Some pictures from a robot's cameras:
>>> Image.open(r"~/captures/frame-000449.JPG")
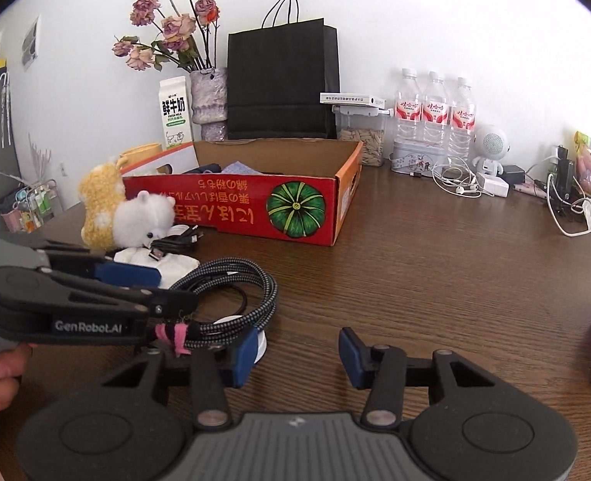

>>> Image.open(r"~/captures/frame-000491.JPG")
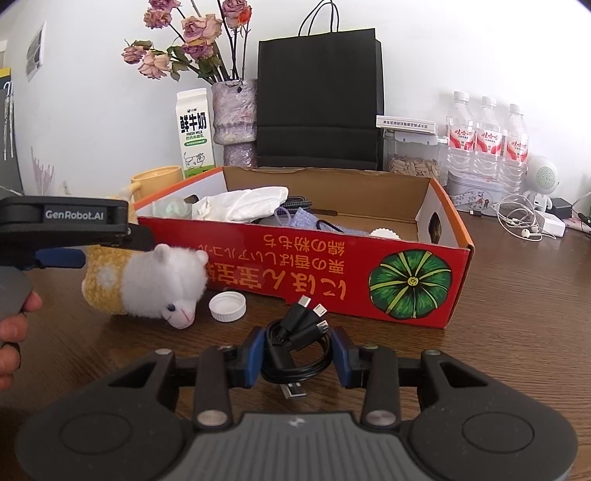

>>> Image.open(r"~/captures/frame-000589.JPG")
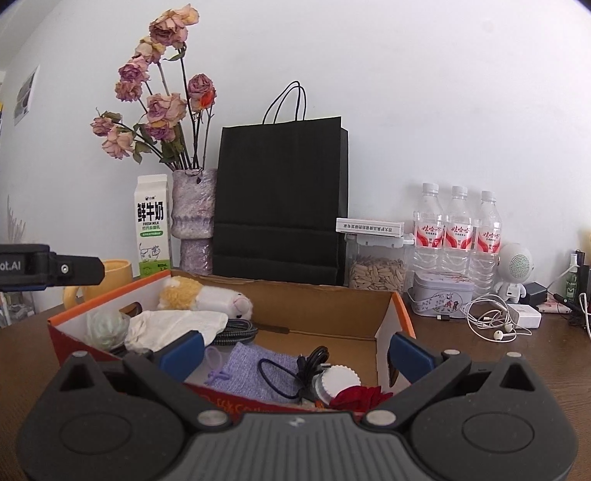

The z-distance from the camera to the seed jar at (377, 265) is 47.2 cm.
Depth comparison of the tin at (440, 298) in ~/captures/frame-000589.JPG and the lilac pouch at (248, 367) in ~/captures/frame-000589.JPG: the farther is the tin.
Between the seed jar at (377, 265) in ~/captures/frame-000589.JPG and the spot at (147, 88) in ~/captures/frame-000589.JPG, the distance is 81.0 cm.
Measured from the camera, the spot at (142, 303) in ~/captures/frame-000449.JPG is 13.9 cm away.
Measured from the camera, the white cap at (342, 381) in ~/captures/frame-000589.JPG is 22.7 cm away.
